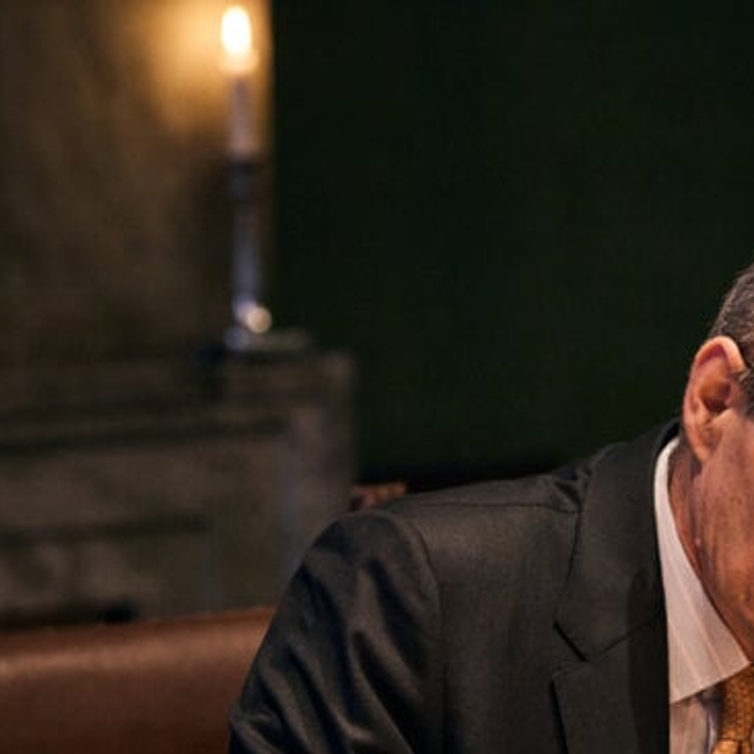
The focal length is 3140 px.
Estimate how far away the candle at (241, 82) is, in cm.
453.9
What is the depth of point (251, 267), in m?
4.605
